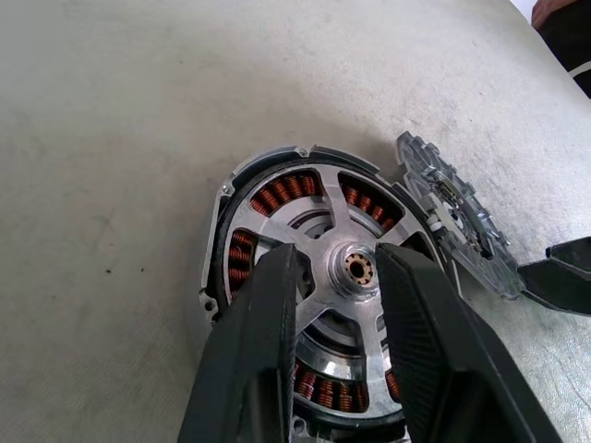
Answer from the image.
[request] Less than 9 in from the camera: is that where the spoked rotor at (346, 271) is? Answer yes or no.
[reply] yes
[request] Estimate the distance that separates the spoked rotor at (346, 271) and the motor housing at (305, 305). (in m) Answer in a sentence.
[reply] The motor housing at (305, 305) lies at a distance from the spoked rotor at (346, 271) of about 0.018 m.
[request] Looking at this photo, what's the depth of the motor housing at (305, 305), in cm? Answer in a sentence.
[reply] From the viewpoint of this photo, the motor housing at (305, 305) is 10.8 cm away.
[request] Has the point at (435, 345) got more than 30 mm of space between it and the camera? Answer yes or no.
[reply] yes
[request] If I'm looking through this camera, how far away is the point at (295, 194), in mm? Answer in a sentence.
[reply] The point at (295, 194) lies at roughly 127 mm from the camera.
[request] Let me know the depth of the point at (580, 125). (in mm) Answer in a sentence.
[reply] In this image, the depth of the point at (580, 125) is roughly 362 mm.
